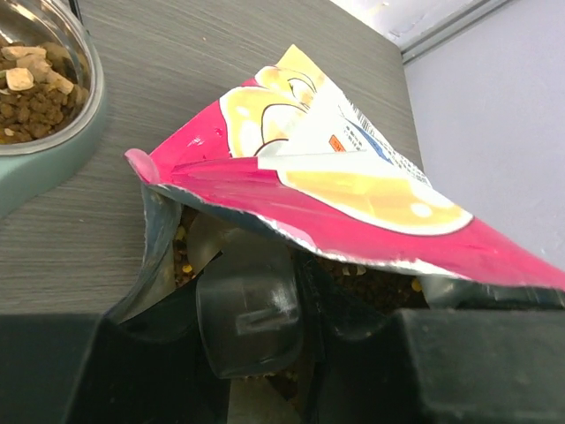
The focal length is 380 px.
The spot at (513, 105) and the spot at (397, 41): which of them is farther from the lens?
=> The spot at (397, 41).
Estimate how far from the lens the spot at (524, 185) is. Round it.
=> About 23in.
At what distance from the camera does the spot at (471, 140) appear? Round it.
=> About 26in.
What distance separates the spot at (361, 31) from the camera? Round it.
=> About 26in.
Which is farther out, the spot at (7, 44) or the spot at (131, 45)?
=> The spot at (131, 45).
